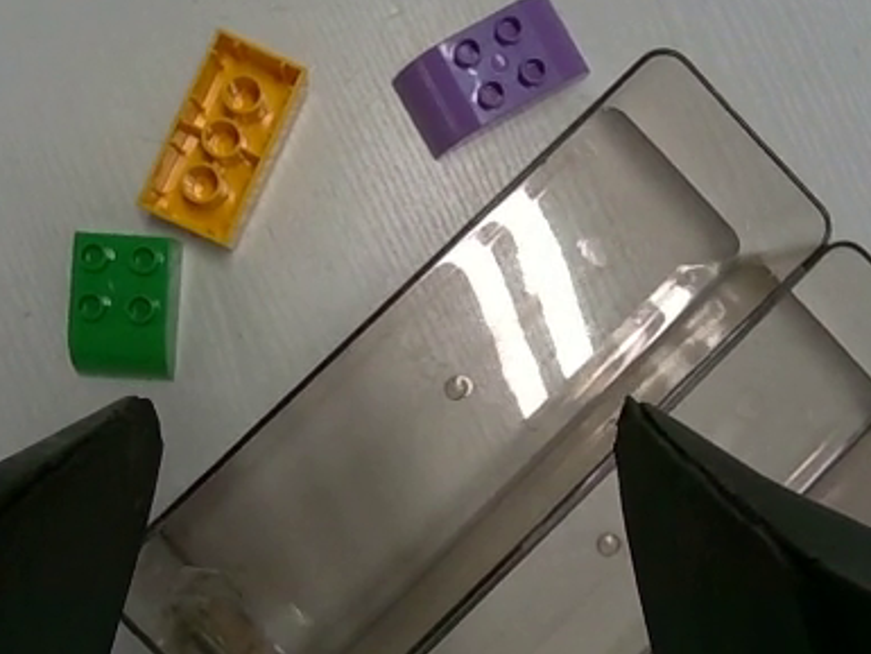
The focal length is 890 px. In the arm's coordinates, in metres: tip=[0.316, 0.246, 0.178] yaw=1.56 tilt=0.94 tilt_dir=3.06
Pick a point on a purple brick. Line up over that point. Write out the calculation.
Purple brick: pixel (516, 55)
Where the gripper would land: (361, 394)
Offset right in the picture ≈ 0.050 m
Offset up in the picture ≈ 0.114 m
Picture right, in the arm's axes = (cos(yaw), sin(yaw)) = (cos(1.56), sin(1.56)) = (0.011, 1.000)
Picture up, in the arm's axes = (-sin(yaw), cos(yaw)) = (-1.000, 0.011)
Move = offset right * picture right + offset up * picture up = 0.050 * (0.011, 1.000) + 0.114 * (-1.000, 0.011) = (-0.113, 0.051) m
Goal = tip + move = (0.316, 0.246) + (-0.113, 0.051) = (0.203, 0.297) m
Length of the move = sqrt((-0.113)^2 + 0.051^2) = 0.124 m
Lined up before the move (within 0.02 m)? 0.124 >= 0.02, so no
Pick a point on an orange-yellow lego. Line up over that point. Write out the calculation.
Orange-yellow lego: pixel (245, 96)
Where the gripper would land: (361, 394)
Offset right in the picture ≈ -0.040 m
Offset up in the picture ≈ 0.101 m
Picture right, in the arm's axes = (cos(yaw), sin(yaw)) = (cos(1.56), sin(1.56)) = (0.011, 1.000)
Picture up, in the arm's axes = (-sin(yaw), cos(yaw)) = (-1.000, 0.011)
Move = offset right * picture right + offset up * picture up = -0.040 * (0.011, 1.000) + 0.101 * (-1.000, 0.011) = (-0.101, -0.039) m
Goal = tip + move = (0.316, 0.246) + (-0.101, -0.039) = (0.215, 0.207) m
Length of the move = sqrt((-0.101)^2 + (-0.039)^2) = 0.108 m
Lined up before the move (within 0.02 m)? 0.108 >= 0.02, so no
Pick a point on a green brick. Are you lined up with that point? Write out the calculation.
Green brick: pixel (123, 274)
Where the gripper would land: (361, 394)
Offset right in the picture ≈ -0.078 m
Offset up in the picture ≈ 0.039 m
Picture right, in the arm's axes = (cos(yaw), sin(yaw)) = (cos(1.56), sin(1.56)) = (0.011, 1.000)
Picture up, in the arm's axes = (-sin(yaw), cos(yaw)) = (-1.000, 0.011)
Move = offset right * picture right + offset up * picture up = -0.078 * (0.011, 1.000) + 0.039 * (-1.000, 0.011) = (-0.040, -0.078) m
Goal = tip + move = (0.316, 0.246) + (-0.040, -0.078) = (0.276, 0.168) m
Length of the move = sqrt((-0.040)^2 + (-0.078)^2) = 0.088 m
Lined up (within 0.02 m)? 0.088 >= 0.02, so no
